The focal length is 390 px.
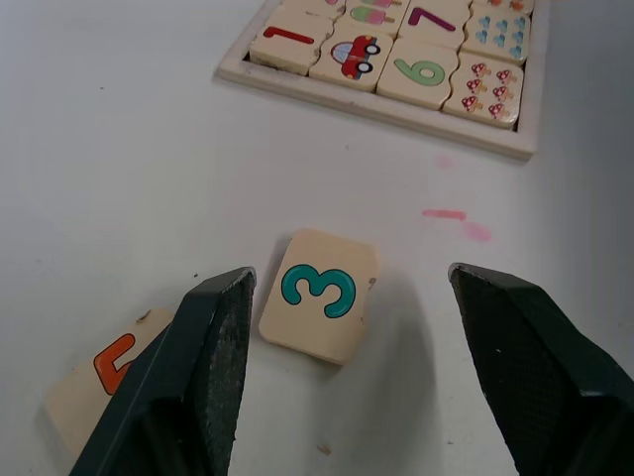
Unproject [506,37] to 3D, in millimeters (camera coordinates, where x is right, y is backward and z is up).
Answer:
(85, -172, 89)

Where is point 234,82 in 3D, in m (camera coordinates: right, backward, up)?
(-0.033, -0.156, 0.062)

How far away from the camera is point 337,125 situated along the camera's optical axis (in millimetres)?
147

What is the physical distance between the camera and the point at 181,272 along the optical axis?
116mm

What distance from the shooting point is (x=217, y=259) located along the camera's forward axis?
0.387 ft

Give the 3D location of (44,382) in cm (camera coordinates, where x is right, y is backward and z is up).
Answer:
(-7.0, -9.9, -3.7)

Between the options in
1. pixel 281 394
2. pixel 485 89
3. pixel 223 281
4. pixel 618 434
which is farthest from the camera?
pixel 485 89

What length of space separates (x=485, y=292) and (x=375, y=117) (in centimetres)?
9.1

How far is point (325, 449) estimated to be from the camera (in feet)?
0.309

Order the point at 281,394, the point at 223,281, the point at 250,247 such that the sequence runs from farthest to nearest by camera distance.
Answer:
1. the point at 250,247
2. the point at 281,394
3. the point at 223,281

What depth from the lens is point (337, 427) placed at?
0.317 feet

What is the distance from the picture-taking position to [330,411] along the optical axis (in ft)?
0.323

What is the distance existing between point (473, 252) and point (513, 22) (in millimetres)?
124

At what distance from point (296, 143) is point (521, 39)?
0.116 meters

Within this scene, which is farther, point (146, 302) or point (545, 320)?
point (146, 302)

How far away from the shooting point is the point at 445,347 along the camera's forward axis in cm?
10.7

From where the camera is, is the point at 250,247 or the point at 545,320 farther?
the point at 250,247

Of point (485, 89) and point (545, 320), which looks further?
point (485, 89)

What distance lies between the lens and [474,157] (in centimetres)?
14.1

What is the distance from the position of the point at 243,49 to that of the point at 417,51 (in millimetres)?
74

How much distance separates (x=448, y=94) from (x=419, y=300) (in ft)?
0.286

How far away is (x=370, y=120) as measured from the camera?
148 mm

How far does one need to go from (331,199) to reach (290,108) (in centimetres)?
4.5
